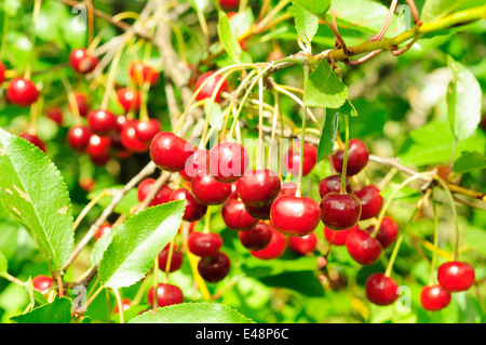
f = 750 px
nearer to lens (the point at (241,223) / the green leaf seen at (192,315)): the green leaf seen at (192,315)
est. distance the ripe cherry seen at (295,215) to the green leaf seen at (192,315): 5.6 cm
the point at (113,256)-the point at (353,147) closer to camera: the point at (113,256)
